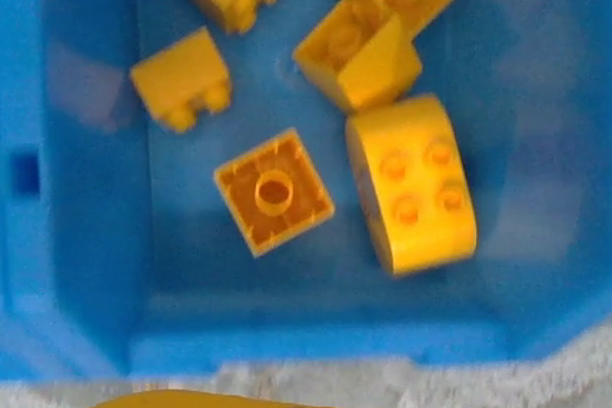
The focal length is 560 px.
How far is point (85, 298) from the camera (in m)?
0.15
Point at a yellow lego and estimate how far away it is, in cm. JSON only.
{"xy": [416, 202], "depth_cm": 19.5}
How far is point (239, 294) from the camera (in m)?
0.24
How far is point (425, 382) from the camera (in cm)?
24.4
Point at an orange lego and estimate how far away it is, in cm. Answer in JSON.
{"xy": [359, 56], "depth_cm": 20.0}
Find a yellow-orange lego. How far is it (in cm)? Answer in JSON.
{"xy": [273, 189], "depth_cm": 19.6}
